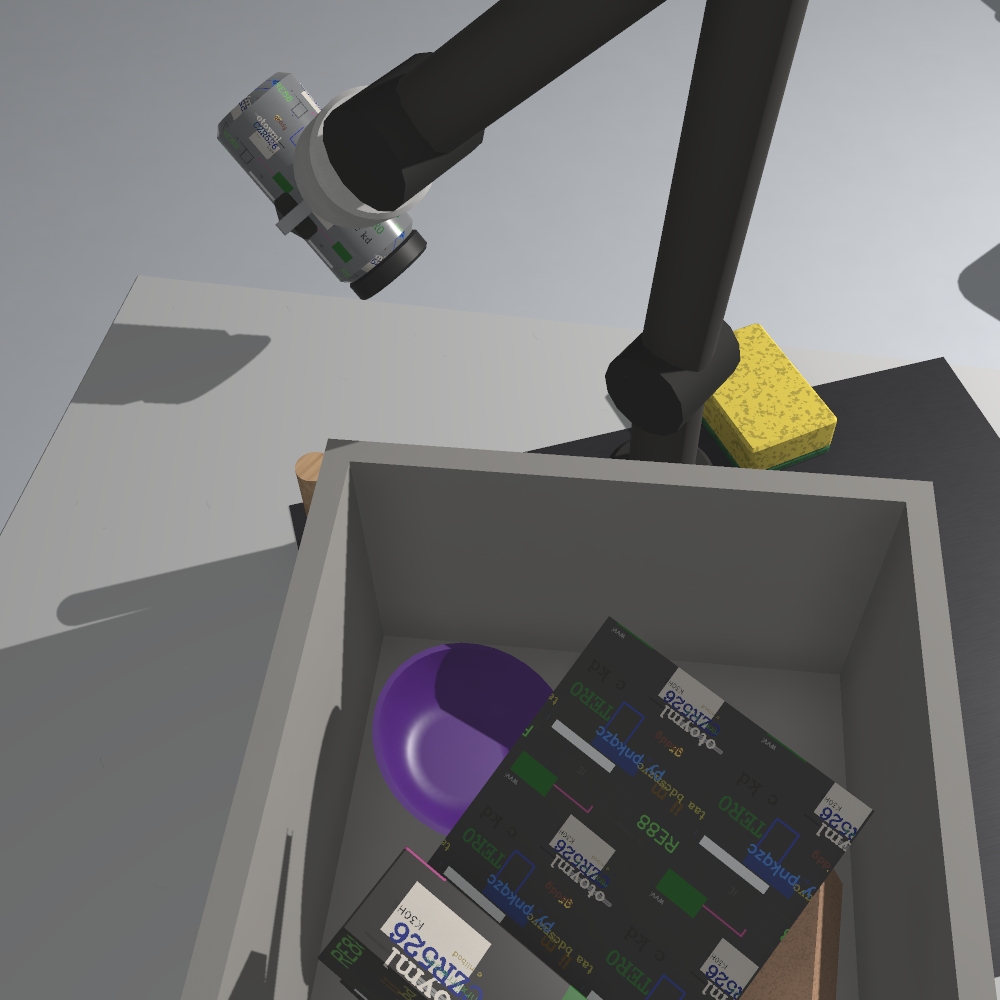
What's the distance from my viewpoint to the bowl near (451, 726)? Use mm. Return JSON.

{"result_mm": 631}

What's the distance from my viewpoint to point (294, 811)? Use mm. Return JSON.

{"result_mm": 557}

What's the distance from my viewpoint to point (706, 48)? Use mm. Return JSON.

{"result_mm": 523}

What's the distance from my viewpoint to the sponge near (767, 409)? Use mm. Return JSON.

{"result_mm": 811}

